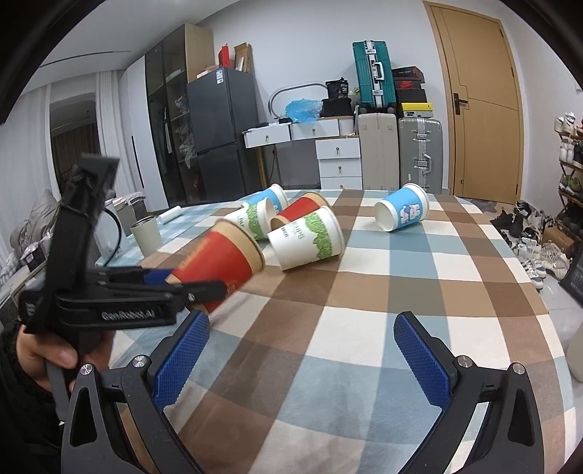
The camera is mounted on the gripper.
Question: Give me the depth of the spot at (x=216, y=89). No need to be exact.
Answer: about 1.6 meters

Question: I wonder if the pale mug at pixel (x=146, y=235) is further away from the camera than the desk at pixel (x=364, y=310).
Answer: yes

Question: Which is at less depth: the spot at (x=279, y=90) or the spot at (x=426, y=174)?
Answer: the spot at (x=426, y=174)

